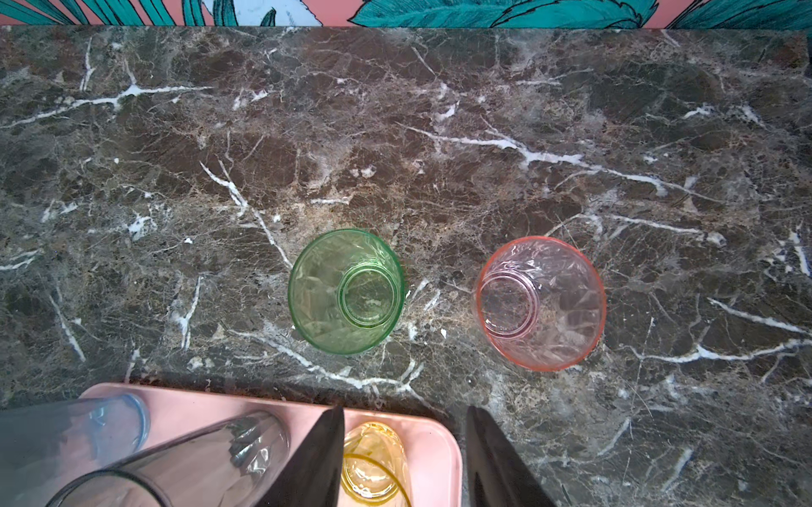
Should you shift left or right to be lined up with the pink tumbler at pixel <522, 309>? right
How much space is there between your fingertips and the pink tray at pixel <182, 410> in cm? 30.1 centimetres
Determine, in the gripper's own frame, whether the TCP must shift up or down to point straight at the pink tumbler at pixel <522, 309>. down
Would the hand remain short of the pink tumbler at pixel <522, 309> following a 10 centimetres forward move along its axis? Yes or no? yes
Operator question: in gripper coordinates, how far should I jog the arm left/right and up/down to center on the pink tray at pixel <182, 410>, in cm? 21.6 centimetres left, 16.2 centimetres down
